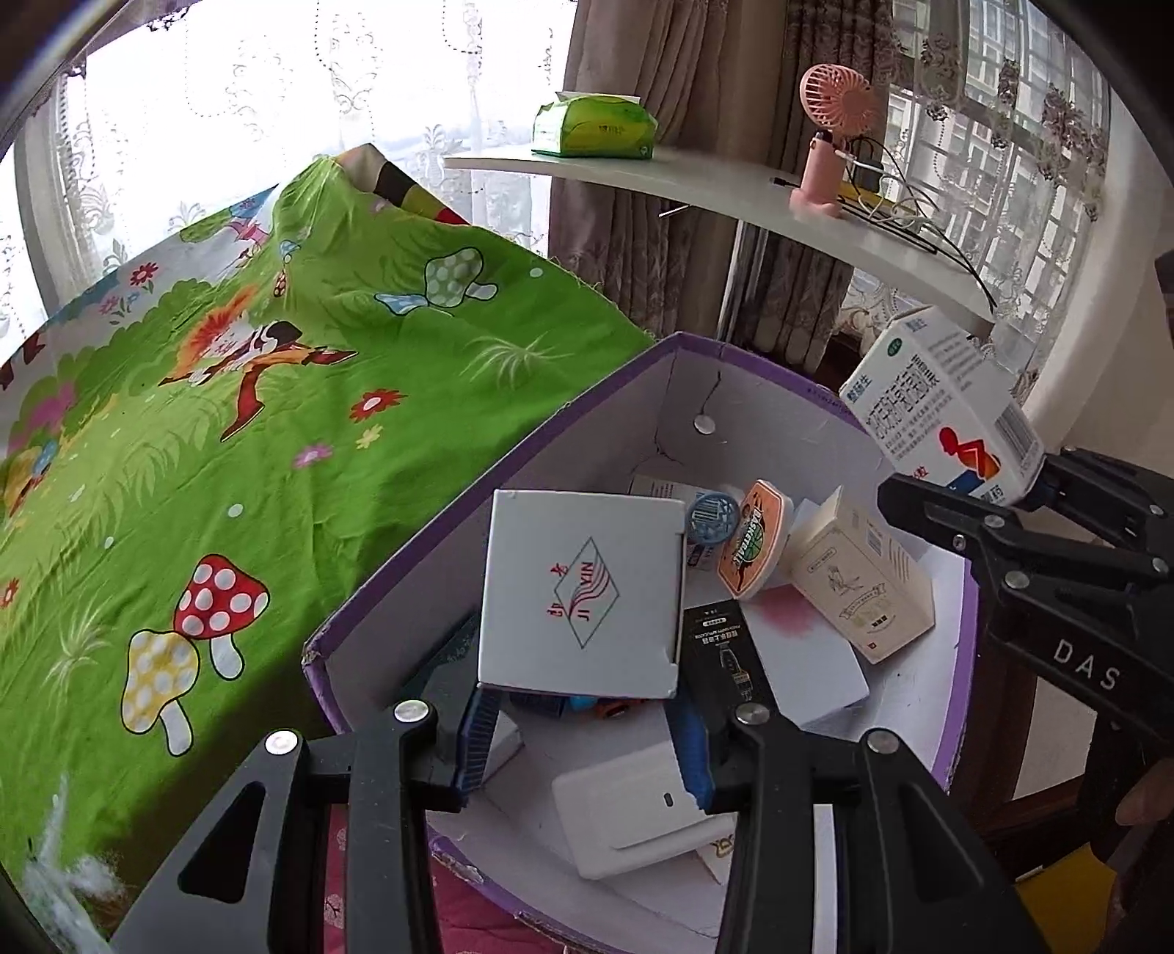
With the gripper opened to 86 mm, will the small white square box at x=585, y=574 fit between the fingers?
yes

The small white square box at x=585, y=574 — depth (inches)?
around 3.4 in

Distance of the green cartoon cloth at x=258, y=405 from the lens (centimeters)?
around 25.5 cm

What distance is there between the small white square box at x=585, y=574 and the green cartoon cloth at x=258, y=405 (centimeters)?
around 29.6 cm

